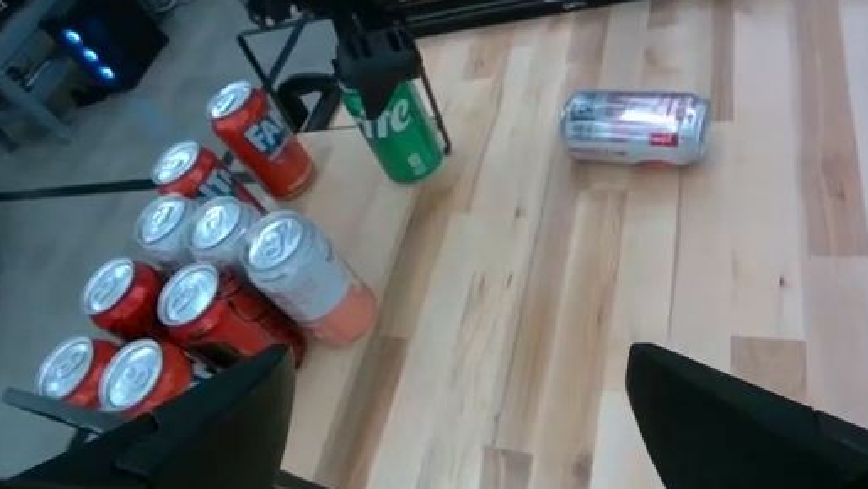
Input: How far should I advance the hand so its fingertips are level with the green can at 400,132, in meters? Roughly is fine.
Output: about 0.44 metres
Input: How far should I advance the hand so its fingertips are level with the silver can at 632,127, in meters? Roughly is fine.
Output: about 0.41 metres
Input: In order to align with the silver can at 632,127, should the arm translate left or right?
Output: right
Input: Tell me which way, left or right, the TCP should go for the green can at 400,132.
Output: left
